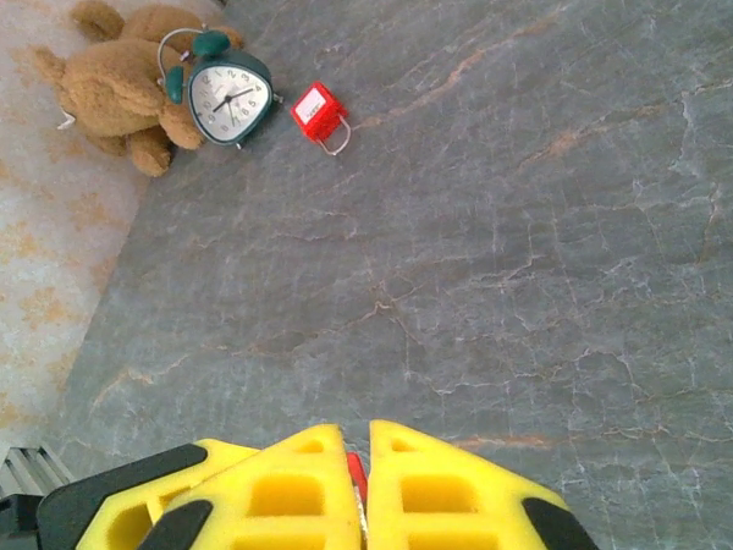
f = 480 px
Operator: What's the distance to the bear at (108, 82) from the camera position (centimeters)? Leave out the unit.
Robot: 50.4
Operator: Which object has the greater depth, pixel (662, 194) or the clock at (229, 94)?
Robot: clock at (229, 94)
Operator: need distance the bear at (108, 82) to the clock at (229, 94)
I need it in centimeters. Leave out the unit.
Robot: 15.1
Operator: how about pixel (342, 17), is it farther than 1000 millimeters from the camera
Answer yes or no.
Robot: no
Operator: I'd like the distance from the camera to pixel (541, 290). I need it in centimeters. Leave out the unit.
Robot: 25.7
